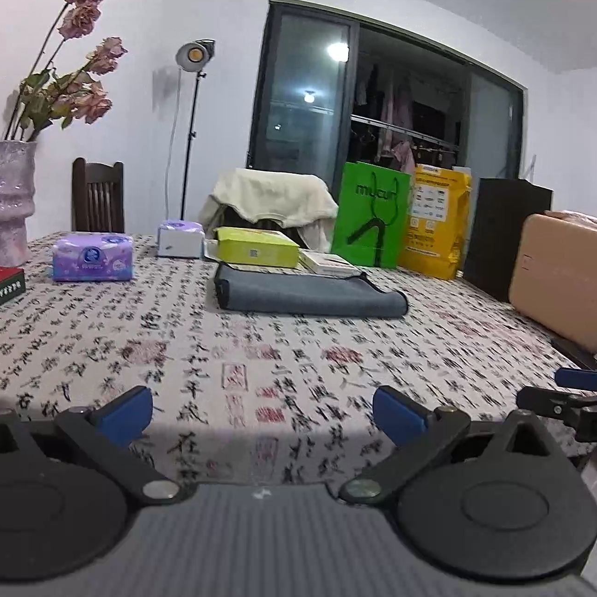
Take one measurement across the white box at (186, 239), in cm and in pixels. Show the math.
Real size ≈ 9.8 cm
Edges: (157, 238), (204, 240)
Size in the image = √((204 − 157)² + (240 − 238)²) = 47 px
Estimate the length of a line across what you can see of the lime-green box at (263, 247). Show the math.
Real size ≈ 16.9 cm
Edges: (218, 244), (298, 250)
Size in the image = √((298 − 218)² + (250 − 244)²) = 80 px
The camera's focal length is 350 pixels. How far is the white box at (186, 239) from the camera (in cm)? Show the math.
Distance from the camera = focal length × real size / size in the image = 350 × 9.8 / 47 = 73.0 cm
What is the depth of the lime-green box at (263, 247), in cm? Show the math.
Distance from the camera = focal length × real size / size in the image = 350 × 16.9 / 80 = 73.9 cm
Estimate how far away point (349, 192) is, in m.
0.837
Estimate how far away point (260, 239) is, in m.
0.746
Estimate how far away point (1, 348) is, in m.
0.279
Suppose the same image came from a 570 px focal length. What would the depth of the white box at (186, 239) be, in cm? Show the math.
Distance from the camera = focal length × real size / size in the image = 570 × 9.8 / 47 = 118.9 cm
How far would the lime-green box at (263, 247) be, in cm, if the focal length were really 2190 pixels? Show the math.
Distance from the camera = focal length × real size / size in the image = 2190 × 16.9 / 80 = 462.6 cm
